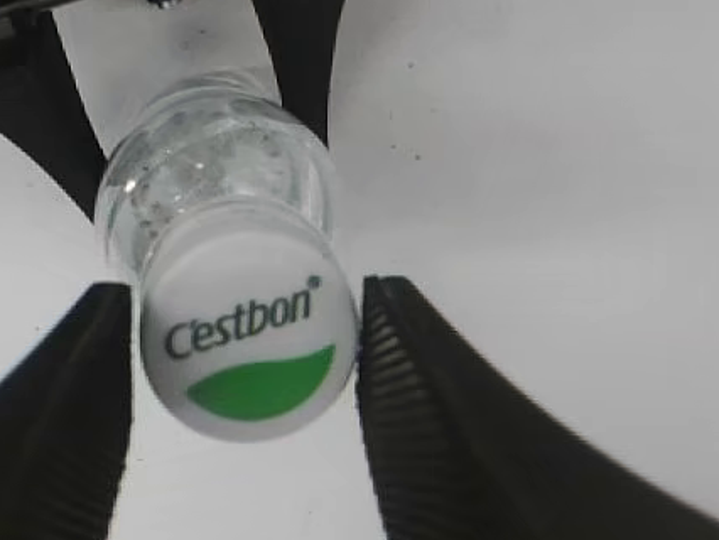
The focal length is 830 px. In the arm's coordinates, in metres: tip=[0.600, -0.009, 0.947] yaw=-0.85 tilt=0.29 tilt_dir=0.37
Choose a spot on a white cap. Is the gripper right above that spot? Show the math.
White cap: pixel (247, 350)
Where the gripper would land: (251, 343)
Error right in the picture ≈ -0.001 m
Error up in the picture ≈ 0.000 m
Picture right, in the arm's axes = (cos(yaw), sin(yaw)) = (cos(-0.85), sin(-0.85)) = (0.660, -0.751)
Picture up, in the arm's axes = (-sin(yaw), cos(yaw)) = (0.751, 0.660)
Move = error right × picture right + error up × picture up = -0.001 × (0.660, -0.751) + 0.000 × (0.751, 0.660) = (-0.001, 0.001) m
Target = tip + move = (0.600, -0.009) + (-0.001, 0.001) = (0.599, -0.008) m
Distance to move = √((-0.001)² + 0.001²) = 0.001 m
Lined up (within 0.02 m)? 0.001 < 0.02, so yes
